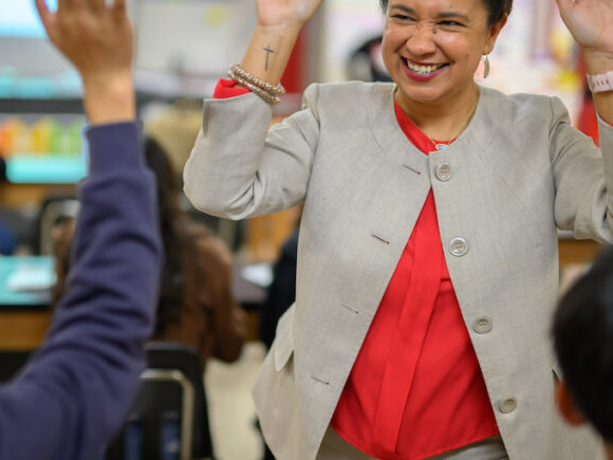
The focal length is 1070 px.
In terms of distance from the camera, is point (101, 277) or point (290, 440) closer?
point (101, 277)

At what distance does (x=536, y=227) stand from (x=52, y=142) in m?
5.25

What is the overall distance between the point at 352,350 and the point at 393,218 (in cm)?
21

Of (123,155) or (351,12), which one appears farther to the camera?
(351,12)

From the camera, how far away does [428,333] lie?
5.30ft

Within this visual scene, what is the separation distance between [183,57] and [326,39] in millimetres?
1505

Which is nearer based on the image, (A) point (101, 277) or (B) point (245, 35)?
(A) point (101, 277)

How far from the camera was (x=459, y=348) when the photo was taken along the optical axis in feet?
5.30

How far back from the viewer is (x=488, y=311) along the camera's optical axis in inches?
62.8

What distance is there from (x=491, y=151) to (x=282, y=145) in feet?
1.06

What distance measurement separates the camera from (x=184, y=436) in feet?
8.48

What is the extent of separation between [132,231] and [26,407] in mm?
184

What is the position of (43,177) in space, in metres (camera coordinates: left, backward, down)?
(1.42, -5.76, -0.29)

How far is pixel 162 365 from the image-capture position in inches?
100

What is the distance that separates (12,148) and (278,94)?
5.15 meters

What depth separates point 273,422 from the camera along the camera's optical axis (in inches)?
68.9

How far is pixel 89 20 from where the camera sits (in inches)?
37.7

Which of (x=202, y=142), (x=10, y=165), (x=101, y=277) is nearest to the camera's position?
(x=101, y=277)

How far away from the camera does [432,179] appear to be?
1.65 metres

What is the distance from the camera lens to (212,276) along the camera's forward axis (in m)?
2.94

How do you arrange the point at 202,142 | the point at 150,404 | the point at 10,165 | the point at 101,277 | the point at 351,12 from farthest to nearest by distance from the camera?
the point at 351,12 > the point at 10,165 > the point at 150,404 > the point at 202,142 > the point at 101,277

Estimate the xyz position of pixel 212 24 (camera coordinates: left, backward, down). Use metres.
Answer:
(0.78, -8.93, -1.72)

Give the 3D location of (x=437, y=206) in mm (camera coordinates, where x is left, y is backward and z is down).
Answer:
(-197, -1632, -35)
